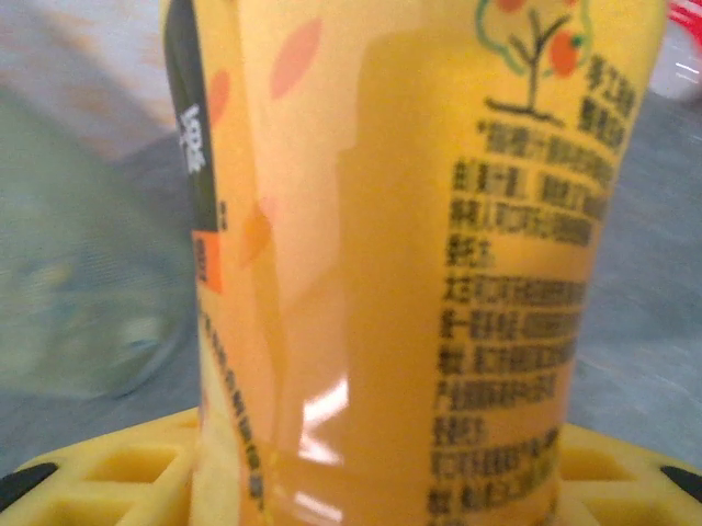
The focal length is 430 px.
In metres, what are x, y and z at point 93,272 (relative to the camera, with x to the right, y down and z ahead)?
(-0.201, 0.010, 0.327)

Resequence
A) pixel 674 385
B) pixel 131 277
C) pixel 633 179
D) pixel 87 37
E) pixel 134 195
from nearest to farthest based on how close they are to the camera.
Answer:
pixel 674 385, pixel 633 179, pixel 131 277, pixel 134 195, pixel 87 37

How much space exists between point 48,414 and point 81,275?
24.6 centimetres

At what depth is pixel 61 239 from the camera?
305mm

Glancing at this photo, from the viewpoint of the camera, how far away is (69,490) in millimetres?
57

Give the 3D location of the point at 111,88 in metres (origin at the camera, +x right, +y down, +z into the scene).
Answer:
(-0.303, -0.212, 0.526)

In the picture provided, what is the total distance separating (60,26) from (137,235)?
279 mm

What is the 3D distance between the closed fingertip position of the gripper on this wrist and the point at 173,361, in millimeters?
366

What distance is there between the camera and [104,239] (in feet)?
1.104

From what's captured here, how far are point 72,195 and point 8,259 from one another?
6.5 centimetres

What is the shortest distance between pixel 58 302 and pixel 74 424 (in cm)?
20.2

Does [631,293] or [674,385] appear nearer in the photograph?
[674,385]

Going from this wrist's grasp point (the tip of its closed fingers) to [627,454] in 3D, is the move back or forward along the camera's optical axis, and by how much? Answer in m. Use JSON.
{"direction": "back", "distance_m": 0.026}

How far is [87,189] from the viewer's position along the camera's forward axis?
1.079 feet

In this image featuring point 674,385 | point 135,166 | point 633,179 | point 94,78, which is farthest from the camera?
point 135,166

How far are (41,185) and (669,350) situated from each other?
0.410 m

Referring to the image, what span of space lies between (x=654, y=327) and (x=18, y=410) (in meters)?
0.626

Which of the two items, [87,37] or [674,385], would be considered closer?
[674,385]

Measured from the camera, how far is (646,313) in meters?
0.251

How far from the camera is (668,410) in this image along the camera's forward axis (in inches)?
8.97

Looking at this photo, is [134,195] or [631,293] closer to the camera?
[631,293]

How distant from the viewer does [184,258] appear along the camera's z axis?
0.417 meters

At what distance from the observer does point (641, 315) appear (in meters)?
0.252

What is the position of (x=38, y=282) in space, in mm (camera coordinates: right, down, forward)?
(-219, 16, 293)

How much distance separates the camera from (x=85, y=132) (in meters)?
0.589

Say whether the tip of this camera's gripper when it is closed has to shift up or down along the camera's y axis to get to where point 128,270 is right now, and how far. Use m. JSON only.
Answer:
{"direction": "up", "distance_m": 0.026}

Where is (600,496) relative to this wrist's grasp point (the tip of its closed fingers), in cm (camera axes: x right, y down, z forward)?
(3.3, -0.3, -3.6)
